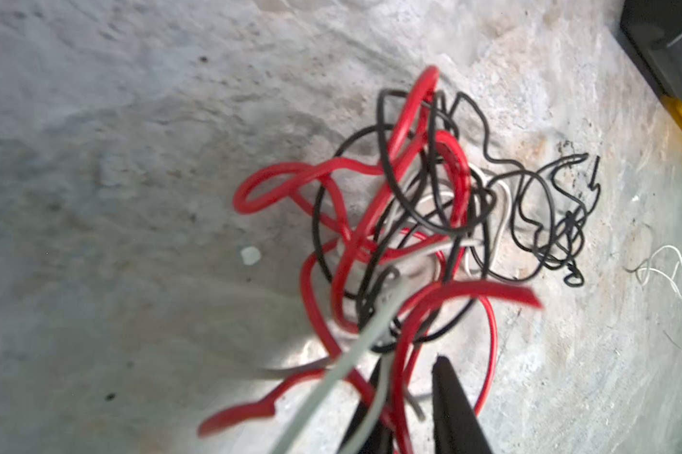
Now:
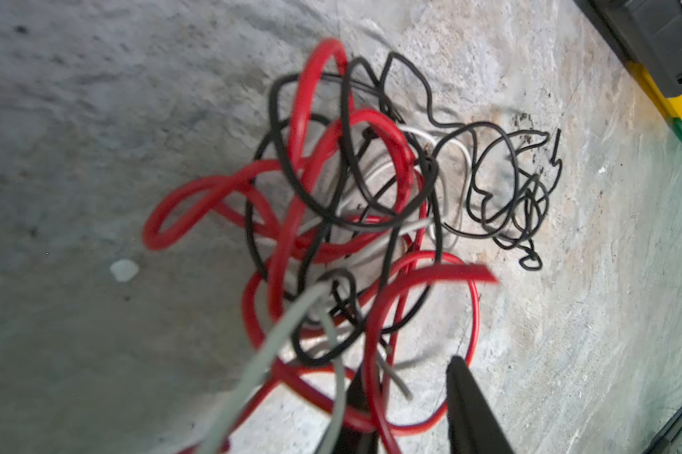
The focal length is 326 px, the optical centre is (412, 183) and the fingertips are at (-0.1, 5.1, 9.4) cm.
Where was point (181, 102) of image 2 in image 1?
[302, 119]
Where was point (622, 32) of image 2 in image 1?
[661, 70]
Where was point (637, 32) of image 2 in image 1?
[677, 70]
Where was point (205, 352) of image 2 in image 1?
[299, 334]
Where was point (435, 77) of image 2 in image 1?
[494, 105]
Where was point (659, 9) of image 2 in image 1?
out of view
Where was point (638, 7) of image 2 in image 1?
[679, 48]
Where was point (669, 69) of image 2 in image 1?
out of view
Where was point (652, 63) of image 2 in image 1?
out of view
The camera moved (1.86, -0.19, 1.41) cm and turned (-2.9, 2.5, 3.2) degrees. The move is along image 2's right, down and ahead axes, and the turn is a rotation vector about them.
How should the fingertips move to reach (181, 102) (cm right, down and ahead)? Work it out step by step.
Match in image 1: (302, 119)
Lens distortion: small
With the camera's turn undone = (302, 119) rotated by (2.9, -2.5, -3.2) degrees = (281, 107)
Shift in x = 281 - 181 = 100 px
Pixels from centre = 281 - 412 = -131 px
Depth = (focal length * move right - pixels from centre * move ahead) / shift = (326 * 1.86 - (-131) * 1.41) / 100 = (606.36 - (-184.71)) / 100 = 791.07 / 100 = 7.9 cm
Right of the camera = (x - centre x) * depth / focal length = (181 - 412) * 7.9 / 326 = -5.6 cm
Down from the camera = (y - centre y) * depth / focal length = (102 - 183) * 7.9 / 326 = -2.0 cm
From the fingertips = (right, down, depth) - fingertips = (-5.6, -2.0, 7.9) - (-0.1, 5.1, 9.4) = (-5.5, -7.1, -1.5) cm
Between the fingers? no
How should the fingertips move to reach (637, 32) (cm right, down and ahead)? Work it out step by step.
Match in image 1: (677, 70)
Lens distortion: small
With the camera's turn undone = (677, 70) rotated by (2.9, -2.5, -3.2) degrees = (652, 41)
Shift in x = 652 - 637 = 15 px
Pixels from centre = 652 - 412 = 240 px
Depth = (focal length * move right - pixels from centre * move ahead) / shift = (326 * 1.86 - 240 * 1.41) / 15 = (606.36 - 338.4) / 15 = 267.96 / 15 = 17.9 cm
Right of the camera ~ 12.4 cm
Down from the camera ~ -7.9 cm
From the fingertips = (right, down, depth) - fingertips = (12.4, -7.9, 17.9) - (-0.1, 5.1, 9.4) = (12.5, -13.0, 8.5) cm
Between the fingers? no
